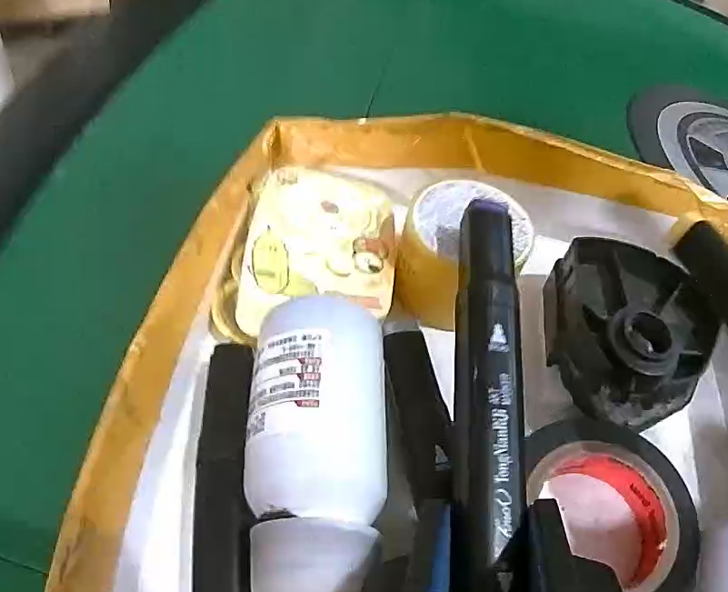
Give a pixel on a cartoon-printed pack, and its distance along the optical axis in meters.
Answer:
(322, 243), 0.159 meters

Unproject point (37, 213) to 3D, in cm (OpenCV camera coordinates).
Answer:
(-12.9, -3.5, 19.1)

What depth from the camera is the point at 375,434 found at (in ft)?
0.39

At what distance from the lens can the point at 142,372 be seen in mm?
128

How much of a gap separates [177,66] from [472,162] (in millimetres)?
174

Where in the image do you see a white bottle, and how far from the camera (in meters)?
[313, 416], 0.114 meters

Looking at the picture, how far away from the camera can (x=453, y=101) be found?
0.26 meters

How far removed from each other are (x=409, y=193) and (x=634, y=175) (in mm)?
78

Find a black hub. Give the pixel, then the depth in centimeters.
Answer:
[626,343], 14.4 centimeters

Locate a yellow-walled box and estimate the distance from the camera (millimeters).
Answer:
(85, 470), 107 millimeters

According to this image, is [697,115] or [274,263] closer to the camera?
[274,263]

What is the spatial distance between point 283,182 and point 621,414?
0.12 metres

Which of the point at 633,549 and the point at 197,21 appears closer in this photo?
the point at 633,549

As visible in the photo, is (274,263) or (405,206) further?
(405,206)

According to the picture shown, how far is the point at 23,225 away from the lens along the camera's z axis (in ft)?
0.61

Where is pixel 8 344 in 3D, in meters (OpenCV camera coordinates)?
(-0.118, 0.011, 0.155)

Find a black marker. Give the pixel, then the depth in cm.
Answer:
[485, 397], 11.6 cm

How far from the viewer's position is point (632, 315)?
149 mm

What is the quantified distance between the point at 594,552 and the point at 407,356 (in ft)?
0.24

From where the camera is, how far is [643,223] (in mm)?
180

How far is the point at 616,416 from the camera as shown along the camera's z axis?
0.471 feet

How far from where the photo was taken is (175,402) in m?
0.14
